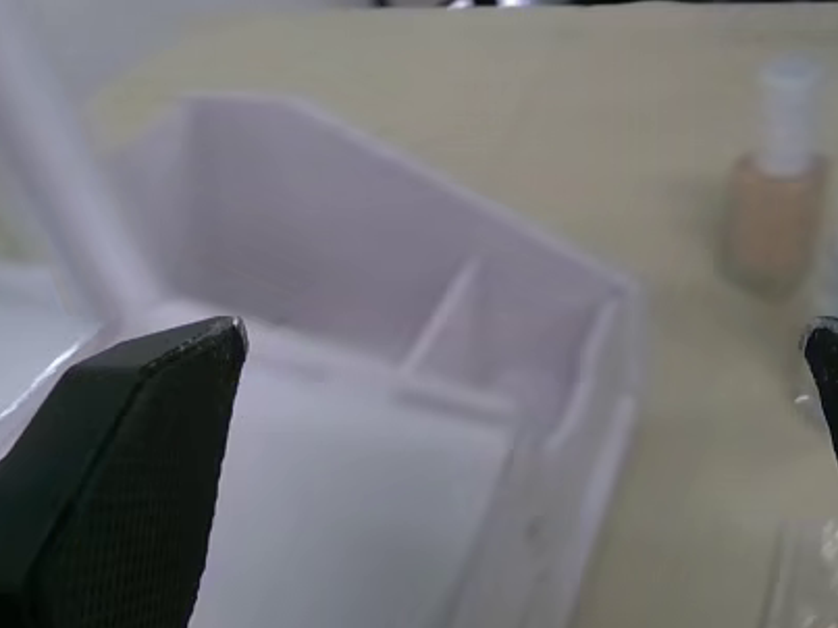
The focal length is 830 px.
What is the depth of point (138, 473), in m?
0.070
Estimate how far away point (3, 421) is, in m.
0.216
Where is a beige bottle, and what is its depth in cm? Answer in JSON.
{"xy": [776, 188], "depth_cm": 35.6}
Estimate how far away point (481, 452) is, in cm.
19.1
